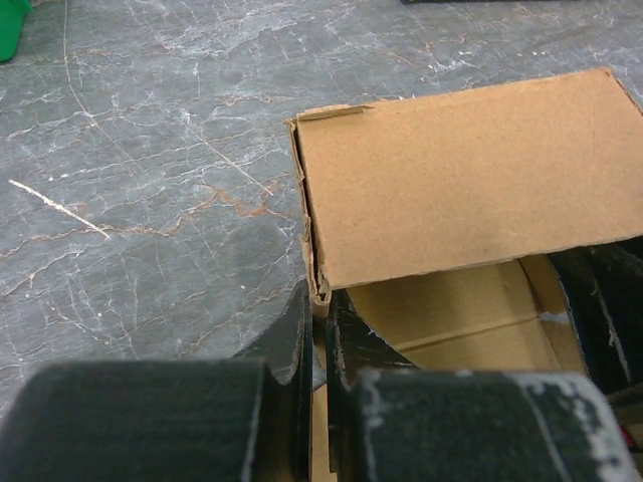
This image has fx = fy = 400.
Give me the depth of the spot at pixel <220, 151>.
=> ~23.7 cm
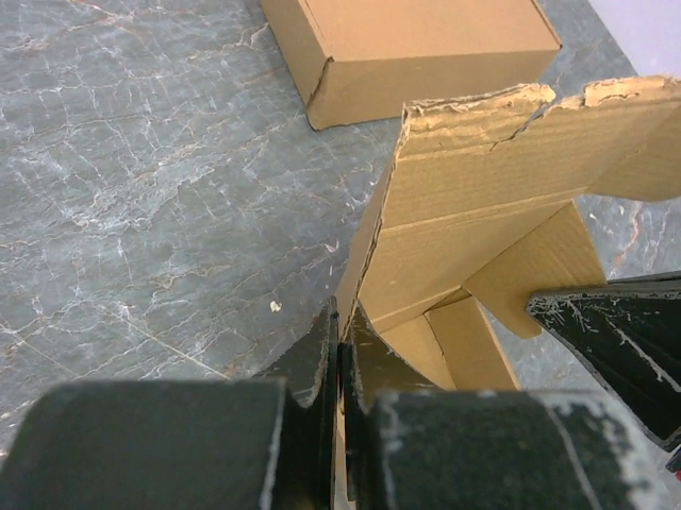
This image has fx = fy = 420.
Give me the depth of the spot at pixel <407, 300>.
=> ~22.5 cm
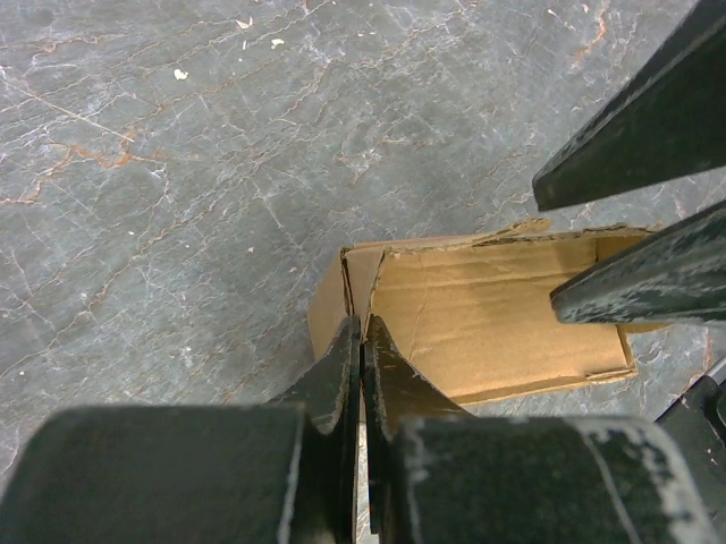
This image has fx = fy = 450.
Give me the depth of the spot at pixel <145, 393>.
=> ~21.5 cm
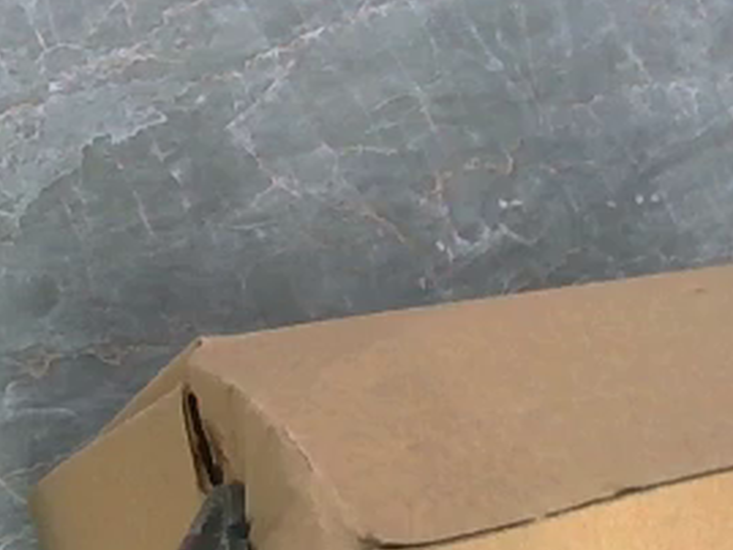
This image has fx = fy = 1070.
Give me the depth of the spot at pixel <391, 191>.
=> ~37.8 cm
